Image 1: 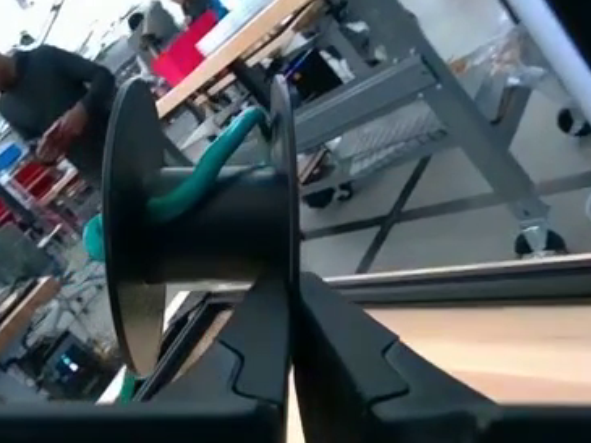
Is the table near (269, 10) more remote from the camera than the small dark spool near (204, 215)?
yes

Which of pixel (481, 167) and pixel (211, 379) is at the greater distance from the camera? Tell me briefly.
Pixel (481, 167), by depth.

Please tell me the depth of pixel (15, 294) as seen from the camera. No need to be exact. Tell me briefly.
2.0m or so.

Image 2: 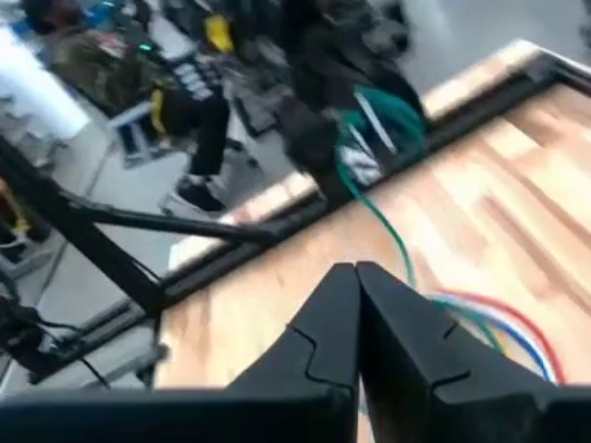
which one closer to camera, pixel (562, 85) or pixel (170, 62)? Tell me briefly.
Pixel (562, 85) is closer.

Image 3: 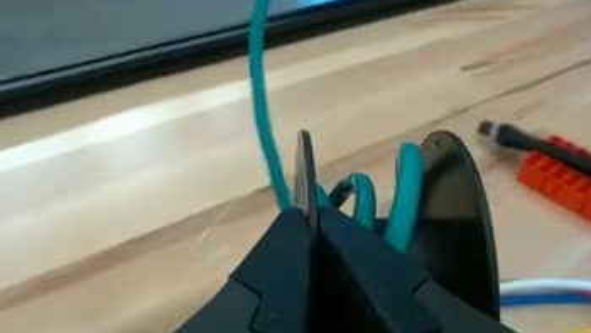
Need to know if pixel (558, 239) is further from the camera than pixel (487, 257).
yes

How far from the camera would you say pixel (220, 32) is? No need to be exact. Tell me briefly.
Depth: 0.4m.

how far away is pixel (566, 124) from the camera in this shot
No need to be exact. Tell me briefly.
It's about 0.4m away.

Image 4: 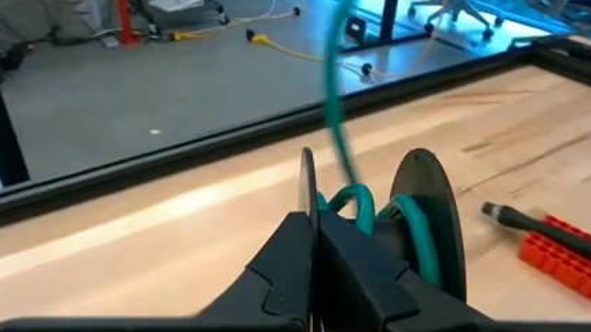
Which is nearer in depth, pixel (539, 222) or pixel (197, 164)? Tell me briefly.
I'd say pixel (539, 222).

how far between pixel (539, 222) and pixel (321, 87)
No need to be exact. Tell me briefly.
That's roughly 2.3m.

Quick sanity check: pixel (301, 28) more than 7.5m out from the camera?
no

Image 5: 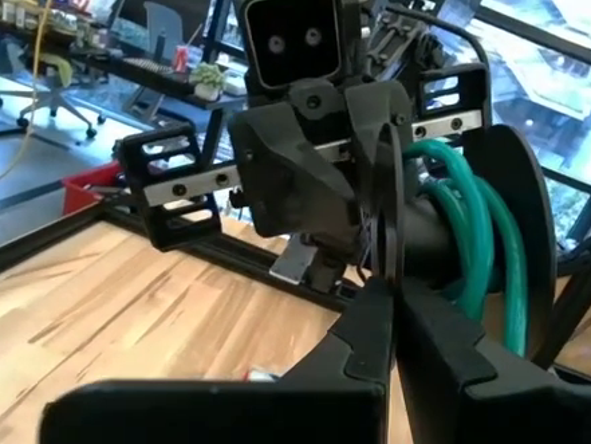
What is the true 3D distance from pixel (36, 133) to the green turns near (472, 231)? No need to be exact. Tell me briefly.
Straight line: 3.7m.

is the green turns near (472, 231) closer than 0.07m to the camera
no

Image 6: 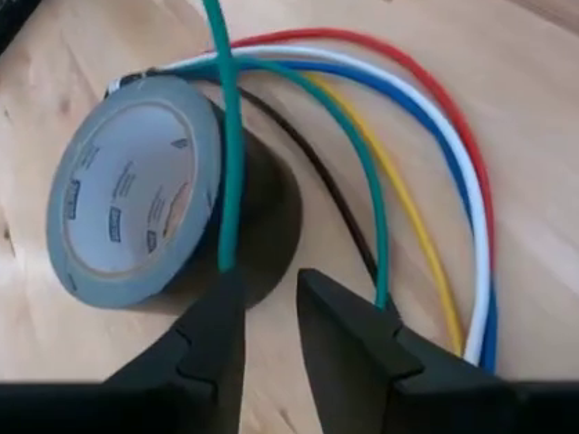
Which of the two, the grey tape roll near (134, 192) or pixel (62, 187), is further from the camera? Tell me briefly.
The grey tape roll near (134, 192) is the farther one.

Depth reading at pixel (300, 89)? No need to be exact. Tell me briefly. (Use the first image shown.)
The camera is 3.3m from pixel (300, 89).

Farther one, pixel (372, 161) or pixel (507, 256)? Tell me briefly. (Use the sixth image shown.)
It's pixel (372, 161).

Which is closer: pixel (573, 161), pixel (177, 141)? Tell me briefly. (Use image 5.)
The nearer one is pixel (177, 141).

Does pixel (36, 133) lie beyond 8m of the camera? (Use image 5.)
no

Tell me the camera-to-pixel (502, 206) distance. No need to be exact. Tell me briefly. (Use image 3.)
It's roughly 0.3m from the lens.

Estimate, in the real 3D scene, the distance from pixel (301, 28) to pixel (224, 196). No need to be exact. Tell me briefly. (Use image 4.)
Looks like 3.2m.

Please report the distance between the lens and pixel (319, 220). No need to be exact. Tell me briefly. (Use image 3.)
It's about 0.1m away.

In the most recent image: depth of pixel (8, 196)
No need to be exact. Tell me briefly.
Somewhere near 0.4m.

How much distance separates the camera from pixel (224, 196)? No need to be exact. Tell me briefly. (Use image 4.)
Somewhere near 0.4m.

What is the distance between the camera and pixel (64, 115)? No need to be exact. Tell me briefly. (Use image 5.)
Looks like 3.4m.

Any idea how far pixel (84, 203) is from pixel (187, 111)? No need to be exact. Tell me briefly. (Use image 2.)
Looks like 1.7m.

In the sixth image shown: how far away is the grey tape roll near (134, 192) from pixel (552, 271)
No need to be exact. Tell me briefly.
About 0.2m.

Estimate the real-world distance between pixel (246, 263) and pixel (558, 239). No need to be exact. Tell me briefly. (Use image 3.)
~0.3m

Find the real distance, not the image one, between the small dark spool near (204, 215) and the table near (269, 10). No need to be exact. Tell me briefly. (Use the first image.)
Straight line: 1.2m.

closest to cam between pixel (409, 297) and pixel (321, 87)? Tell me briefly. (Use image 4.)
Pixel (409, 297), it seems.

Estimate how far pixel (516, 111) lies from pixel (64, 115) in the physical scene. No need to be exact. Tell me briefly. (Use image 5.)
Roughly 3.5m in a straight line.

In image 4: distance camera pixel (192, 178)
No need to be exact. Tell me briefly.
Its depth is about 0.4m.

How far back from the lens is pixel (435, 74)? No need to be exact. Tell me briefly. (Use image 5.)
0.2m or so.

